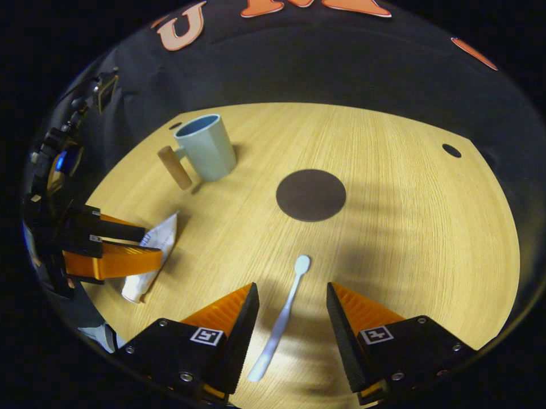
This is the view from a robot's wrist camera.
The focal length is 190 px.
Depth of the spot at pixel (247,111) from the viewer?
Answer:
45.5 centimetres
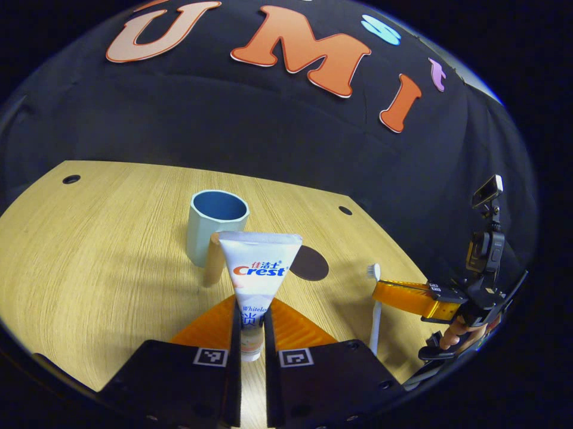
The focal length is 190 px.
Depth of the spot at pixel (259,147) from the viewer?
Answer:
54.0 centimetres
